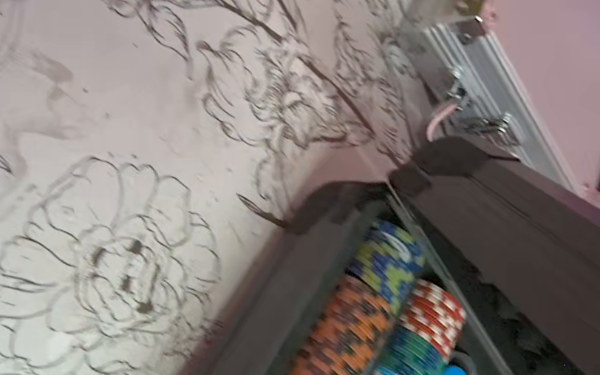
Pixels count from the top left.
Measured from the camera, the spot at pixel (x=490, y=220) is 8.5 in away.
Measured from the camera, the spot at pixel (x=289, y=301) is 9.9 in away.
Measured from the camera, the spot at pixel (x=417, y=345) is 11.2 in away.
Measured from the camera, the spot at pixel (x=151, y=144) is 9.7 in away.
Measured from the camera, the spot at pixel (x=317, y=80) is 12.7 in away.
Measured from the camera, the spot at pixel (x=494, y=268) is 8.0 in away.
